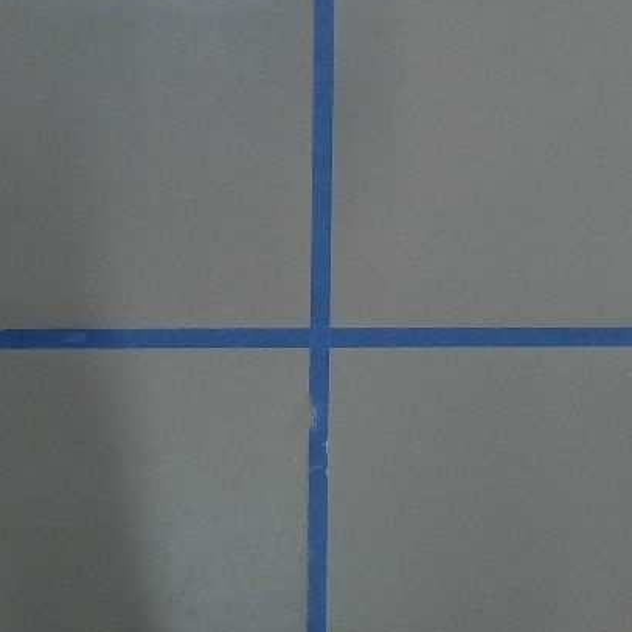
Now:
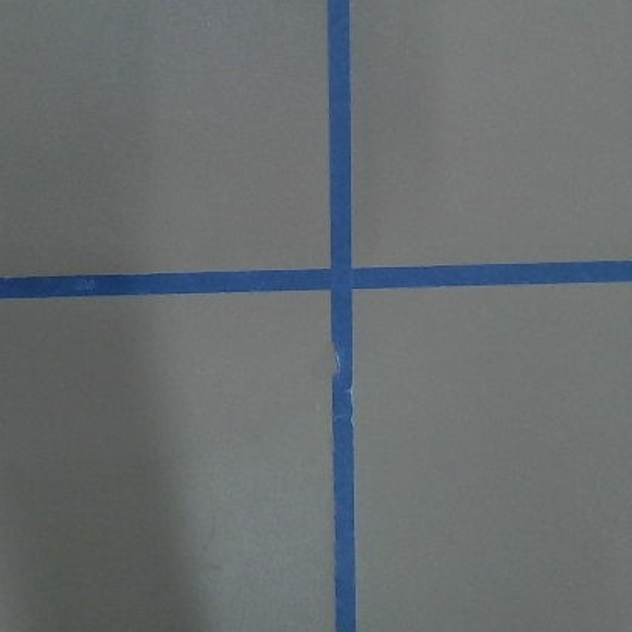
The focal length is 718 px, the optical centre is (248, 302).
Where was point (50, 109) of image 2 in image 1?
[46, 169]
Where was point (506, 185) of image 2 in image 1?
[475, 254]
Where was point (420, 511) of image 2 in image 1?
[389, 559]
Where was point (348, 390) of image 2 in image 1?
[324, 443]
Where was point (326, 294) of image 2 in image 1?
[305, 351]
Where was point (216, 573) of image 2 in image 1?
[193, 618]
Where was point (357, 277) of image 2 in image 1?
[335, 336]
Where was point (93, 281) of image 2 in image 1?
[83, 334]
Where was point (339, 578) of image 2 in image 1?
[311, 623]
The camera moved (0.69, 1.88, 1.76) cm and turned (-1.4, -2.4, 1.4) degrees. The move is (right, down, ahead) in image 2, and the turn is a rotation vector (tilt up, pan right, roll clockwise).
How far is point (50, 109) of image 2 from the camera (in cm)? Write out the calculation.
Match in image 1: (46, 169)
Lens distortion: small
Without the rotation = (46, 169) rotated by (1.4, 2.4, -1.4) degrees = (74, 157)
Shift in y = 157 - 109 = 48 px
Pixels from centre = 157 - 302 = -145 px
Depth = (focal length * move down - pixels from centre * move ahead) / shift = (718 * 1.88 - (-145) * 1.76) / 48 = (1349.84 - (-255.2)) / 48 = 1605.04 / 48 = 33.4 cm
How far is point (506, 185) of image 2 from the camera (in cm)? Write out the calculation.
Match in image 1: (475, 254)
Lens distortion: small
Without the rotation = (475, 254) rotated by (1.4, 2.4, -1.4) degrees = (508, 230)
Shift in y = 230 - 185 = 45 px
Pixels from centre = 230 - 302 = -72 px
Depth = (focal length * move down - pixels from centre * move ahead) / shift = (718 * 1.88 - (-72) * 1.76) / 45 = (1349.84 - (-126.72)) / 45 = 1476.56 / 45 = 32.8 cm
